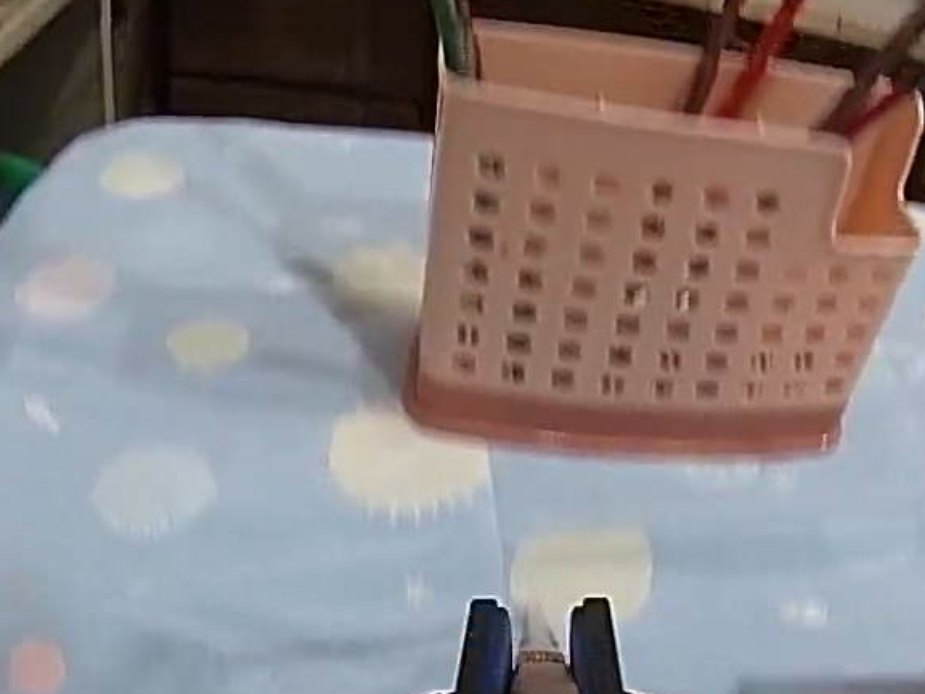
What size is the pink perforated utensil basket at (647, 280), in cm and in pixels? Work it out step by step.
Physical size ~ 16.0 cm
Edge pixels: (645, 453), (693, 48)
Size in pixels = sqrt((693 - 645)**2 + (453 - 48)**2) = 408 px
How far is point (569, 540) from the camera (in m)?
0.355
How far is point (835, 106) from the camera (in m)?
0.310
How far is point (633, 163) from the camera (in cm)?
31.4
